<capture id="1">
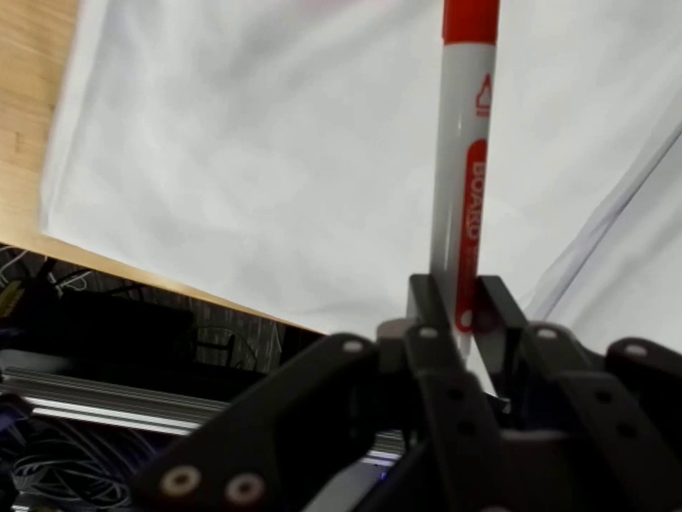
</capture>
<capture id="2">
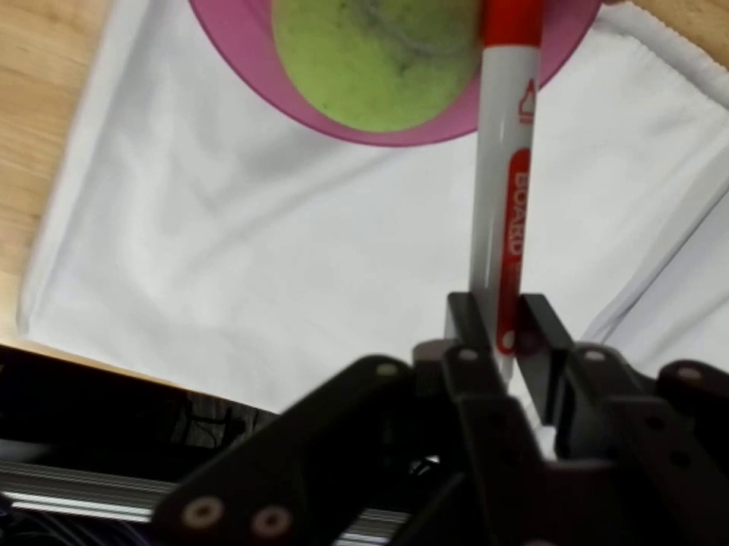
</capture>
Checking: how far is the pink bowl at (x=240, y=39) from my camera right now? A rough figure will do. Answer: about 172 mm
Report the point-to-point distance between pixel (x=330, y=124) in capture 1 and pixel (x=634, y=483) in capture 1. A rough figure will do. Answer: about 224 mm
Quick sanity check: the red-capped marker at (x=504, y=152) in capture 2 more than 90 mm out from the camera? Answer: yes
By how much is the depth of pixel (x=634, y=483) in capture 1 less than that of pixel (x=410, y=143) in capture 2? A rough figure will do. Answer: 114 mm
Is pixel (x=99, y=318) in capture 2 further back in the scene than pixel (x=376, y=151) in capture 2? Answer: yes
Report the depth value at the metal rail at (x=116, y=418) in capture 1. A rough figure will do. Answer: about 465 mm
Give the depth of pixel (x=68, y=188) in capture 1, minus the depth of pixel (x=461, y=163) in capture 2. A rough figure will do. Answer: 55 mm
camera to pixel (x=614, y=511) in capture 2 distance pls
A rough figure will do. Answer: about 83 mm
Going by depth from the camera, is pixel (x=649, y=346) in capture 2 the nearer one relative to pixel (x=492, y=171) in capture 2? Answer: no
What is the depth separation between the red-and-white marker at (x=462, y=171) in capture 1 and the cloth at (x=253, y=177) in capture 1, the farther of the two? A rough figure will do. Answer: about 144 mm
